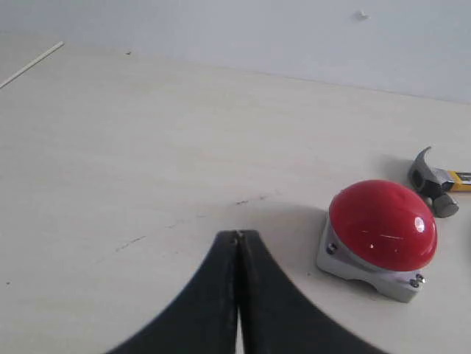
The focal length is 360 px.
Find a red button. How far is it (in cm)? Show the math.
Location: (382, 224)
Opposite edges: (363, 281), (399, 183)
Span in pixels = sqrt((399 - 363)**2 + (281 - 183)**2) = 104 px
True span ~ 8.6 cm
Depth = focal length * true span / span in pixels = 360 * 8.6 / 104 = 29.8 cm
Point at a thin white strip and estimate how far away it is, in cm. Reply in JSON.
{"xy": [29, 65], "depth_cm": 59.0}
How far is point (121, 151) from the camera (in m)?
0.43
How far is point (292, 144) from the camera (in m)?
0.49
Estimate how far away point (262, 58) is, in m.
0.67
